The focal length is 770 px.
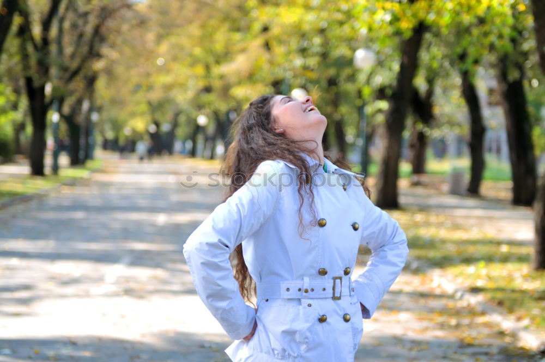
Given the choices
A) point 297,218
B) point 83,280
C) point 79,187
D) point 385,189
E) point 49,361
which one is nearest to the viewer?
point 297,218

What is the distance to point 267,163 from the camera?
8.92ft

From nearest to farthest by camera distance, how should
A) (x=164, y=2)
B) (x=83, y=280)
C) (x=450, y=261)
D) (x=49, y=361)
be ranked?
(x=49, y=361) < (x=83, y=280) < (x=450, y=261) < (x=164, y=2)

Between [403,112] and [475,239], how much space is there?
5723mm

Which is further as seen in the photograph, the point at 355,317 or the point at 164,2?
the point at 164,2

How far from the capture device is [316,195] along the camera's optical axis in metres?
2.76

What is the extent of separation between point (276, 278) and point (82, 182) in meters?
28.8

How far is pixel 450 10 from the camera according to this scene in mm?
10984

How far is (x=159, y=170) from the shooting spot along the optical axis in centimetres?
4556

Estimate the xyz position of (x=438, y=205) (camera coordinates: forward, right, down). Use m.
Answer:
(22.47, 4.83, 0.70)

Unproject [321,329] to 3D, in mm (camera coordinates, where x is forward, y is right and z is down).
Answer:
(2699, 172, 516)

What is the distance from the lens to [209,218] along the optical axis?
2.55 meters

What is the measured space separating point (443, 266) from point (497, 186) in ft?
82.5

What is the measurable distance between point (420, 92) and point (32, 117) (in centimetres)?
1518

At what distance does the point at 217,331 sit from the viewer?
6875 mm

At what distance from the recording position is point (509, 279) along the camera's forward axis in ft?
31.6

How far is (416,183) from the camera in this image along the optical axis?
3291 cm

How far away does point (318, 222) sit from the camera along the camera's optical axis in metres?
2.68

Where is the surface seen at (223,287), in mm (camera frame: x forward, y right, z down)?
(2535, -162, 347)

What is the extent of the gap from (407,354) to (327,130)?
2922 cm

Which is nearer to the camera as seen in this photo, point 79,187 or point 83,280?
point 83,280

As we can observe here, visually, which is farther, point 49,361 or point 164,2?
point 164,2

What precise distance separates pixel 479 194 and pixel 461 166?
86.4 feet
